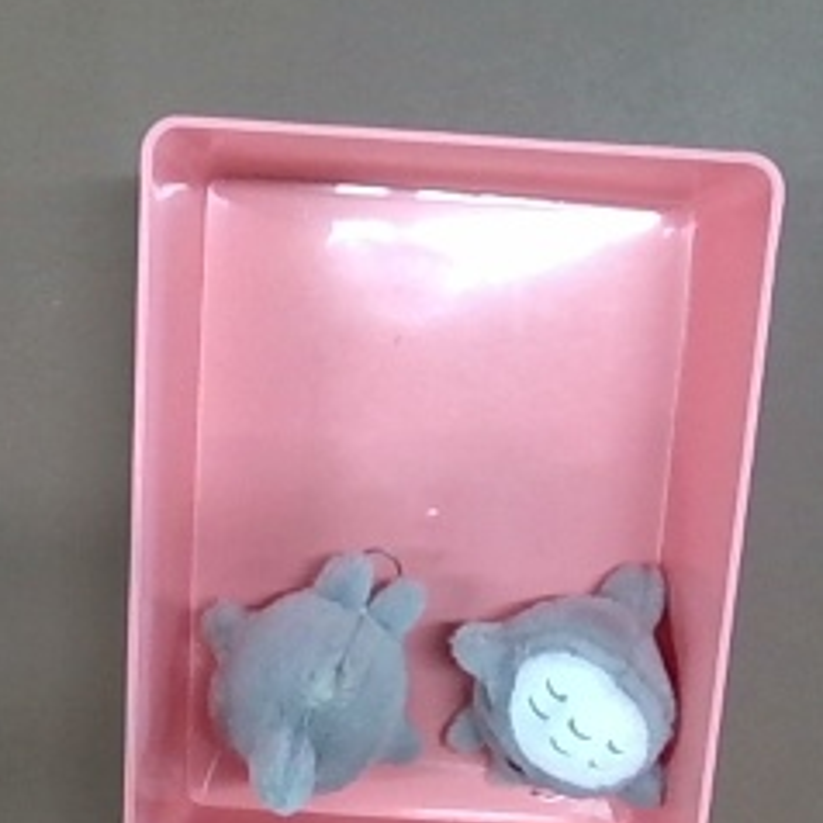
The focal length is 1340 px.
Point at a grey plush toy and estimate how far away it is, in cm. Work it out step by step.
Position in the image: (312, 672)
Edges: (220, 722), (400, 651)
Size in pixels = sqrt((400 - 220)**2 + (722 - 651)**2) = 193 px
Actual size ~ 8.5 cm
Distance from the camera = focal length * actual size / size in pixels = 1340 * 8.5 / 193 = 59.0 cm
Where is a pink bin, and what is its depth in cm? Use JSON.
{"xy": [433, 347], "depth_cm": 60.5}
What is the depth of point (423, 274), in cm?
59.8
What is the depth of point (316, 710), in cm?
56.9
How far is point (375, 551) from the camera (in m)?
0.63
